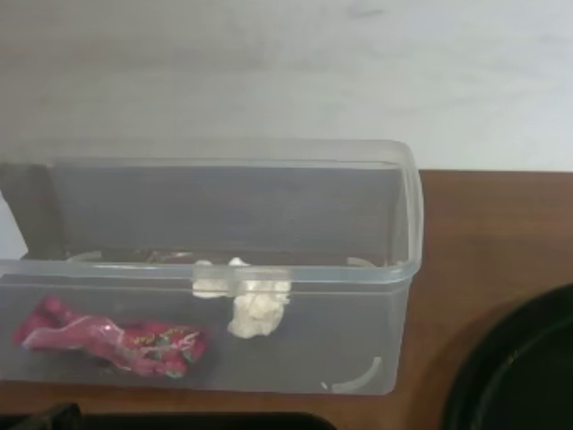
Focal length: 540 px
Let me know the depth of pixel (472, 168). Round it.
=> 60 cm
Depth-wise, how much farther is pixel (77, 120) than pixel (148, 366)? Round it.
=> 33 cm
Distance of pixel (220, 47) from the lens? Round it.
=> 59 cm
